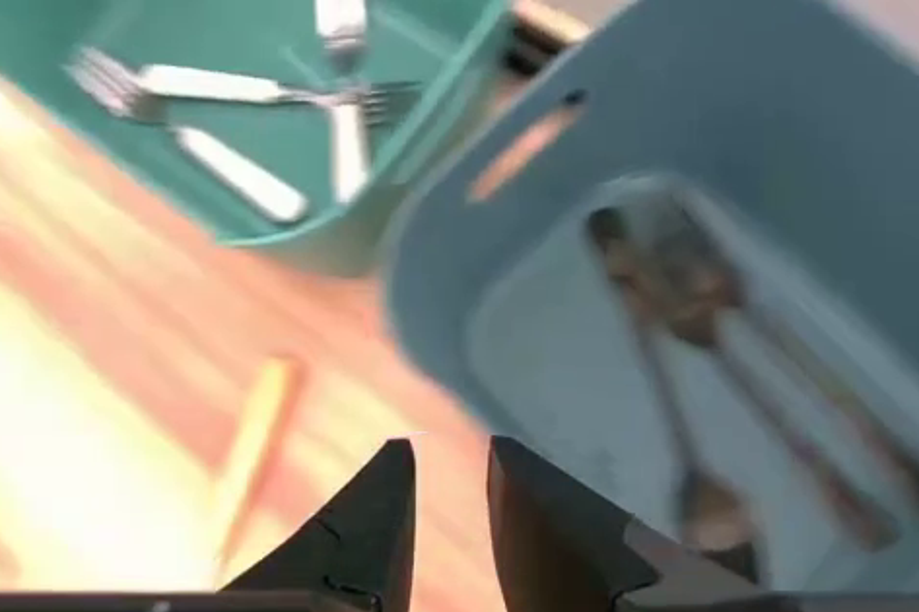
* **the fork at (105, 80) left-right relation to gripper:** left
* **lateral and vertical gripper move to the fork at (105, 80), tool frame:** 18.7 cm left, then 7.7 cm up
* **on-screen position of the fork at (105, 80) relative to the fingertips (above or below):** above
